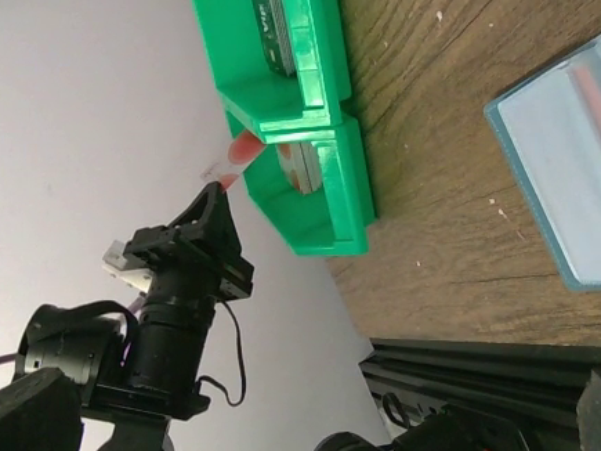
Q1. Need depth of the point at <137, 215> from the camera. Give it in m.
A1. 0.751 meters

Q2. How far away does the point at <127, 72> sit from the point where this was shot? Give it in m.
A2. 0.786 meters

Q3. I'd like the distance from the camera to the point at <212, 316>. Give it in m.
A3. 0.453 meters

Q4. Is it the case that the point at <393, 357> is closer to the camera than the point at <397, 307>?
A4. no

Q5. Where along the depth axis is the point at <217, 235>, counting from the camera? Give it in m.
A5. 0.468 meters

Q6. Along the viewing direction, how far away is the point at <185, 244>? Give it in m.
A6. 0.437 meters

